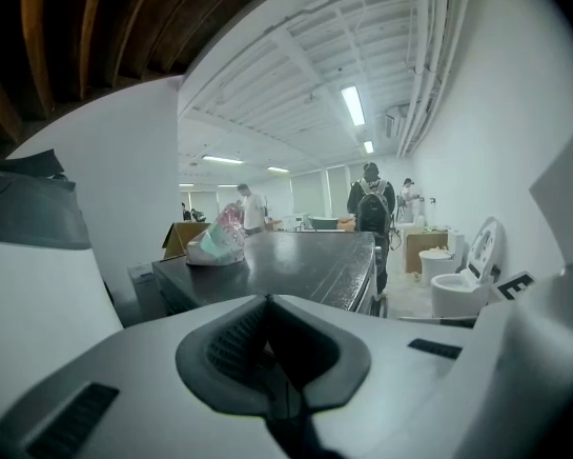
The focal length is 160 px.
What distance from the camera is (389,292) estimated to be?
209.5cm

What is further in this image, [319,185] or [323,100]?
[319,185]

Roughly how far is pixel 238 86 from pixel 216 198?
11.682ft

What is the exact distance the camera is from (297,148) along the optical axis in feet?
14.441

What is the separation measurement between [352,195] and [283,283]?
191.7 cm

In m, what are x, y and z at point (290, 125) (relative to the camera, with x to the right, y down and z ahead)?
(0.139, -2.219, 3.028)

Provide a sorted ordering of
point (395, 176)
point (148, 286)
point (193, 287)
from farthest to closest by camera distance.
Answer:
point (395, 176) > point (148, 286) > point (193, 287)

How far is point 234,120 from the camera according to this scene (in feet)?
8.024

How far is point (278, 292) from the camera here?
25.7 centimetres

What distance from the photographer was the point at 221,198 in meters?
4.608

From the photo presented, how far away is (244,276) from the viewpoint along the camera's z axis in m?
0.327

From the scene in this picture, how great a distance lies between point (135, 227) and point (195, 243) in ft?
4.094

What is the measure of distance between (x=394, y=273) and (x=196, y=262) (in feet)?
10.527

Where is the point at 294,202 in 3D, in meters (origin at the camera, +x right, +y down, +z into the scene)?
(0.311, -0.960, 5.658)

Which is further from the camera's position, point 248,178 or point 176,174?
point 248,178

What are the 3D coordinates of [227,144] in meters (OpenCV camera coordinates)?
(-1.376, -2.031, 3.317)

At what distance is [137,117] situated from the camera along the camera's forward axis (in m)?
0.837

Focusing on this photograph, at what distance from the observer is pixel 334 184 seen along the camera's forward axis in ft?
17.404

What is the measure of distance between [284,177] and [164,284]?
5328mm

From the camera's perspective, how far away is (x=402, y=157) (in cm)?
432.4

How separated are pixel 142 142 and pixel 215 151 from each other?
2.911 m

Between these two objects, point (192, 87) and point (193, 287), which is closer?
point (193, 287)

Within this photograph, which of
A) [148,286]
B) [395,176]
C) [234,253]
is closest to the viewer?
[234,253]
